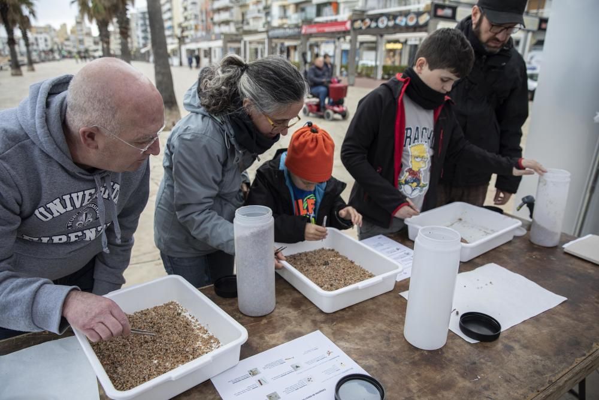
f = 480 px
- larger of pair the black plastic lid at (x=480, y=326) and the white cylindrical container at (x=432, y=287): The white cylindrical container
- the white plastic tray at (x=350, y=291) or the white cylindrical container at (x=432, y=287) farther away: The white plastic tray
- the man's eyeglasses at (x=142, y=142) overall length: 0.147 m
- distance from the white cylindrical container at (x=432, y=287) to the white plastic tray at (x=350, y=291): 0.237 m
